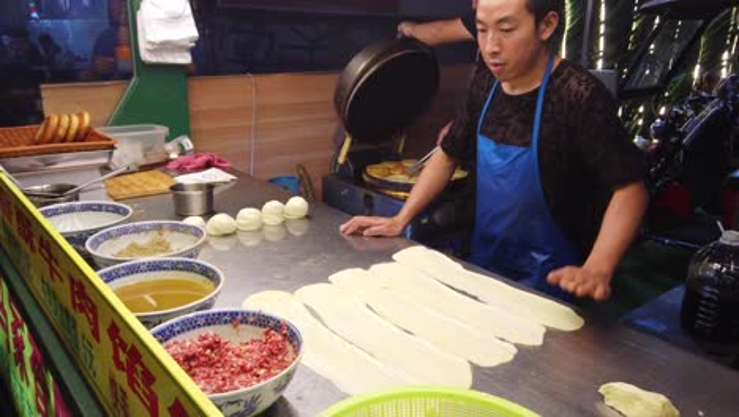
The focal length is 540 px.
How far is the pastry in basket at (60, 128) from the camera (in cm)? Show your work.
Edges: (66, 114), (58, 142)
True span ≈ 13.4 cm
Apparent span = √((66 − 58)² + (142 − 114)²) = 29 px
Distance = focal length × true span ÷ apparent span = 540 × 13.4 ÷ 29 = 249.5 cm
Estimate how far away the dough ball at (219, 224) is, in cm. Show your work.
Edges: (205, 225), (236, 225)
True span ≈ 11.8 cm
Apparent span = 236 − 205 = 31 px
Distance = focal length × true span ÷ apparent span = 540 × 11.8 ÷ 31 = 205.5 cm
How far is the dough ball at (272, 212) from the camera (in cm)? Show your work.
Edges: (273, 200), (273, 225)
True span ≈ 10.3 cm
Apparent span = 225 − 200 = 25 px
Distance = focal length × true span ÷ apparent span = 540 × 10.3 ÷ 25 = 222.5 cm
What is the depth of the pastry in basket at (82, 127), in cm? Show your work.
Edges: (84, 110), (82, 140)
True span ≈ 14.0 cm
Apparent span = √((84 − 82)² + (140 − 110)²) = 30 px
Distance = focal length × true span ÷ apparent span = 540 × 14.0 ÷ 30 = 252.0 cm
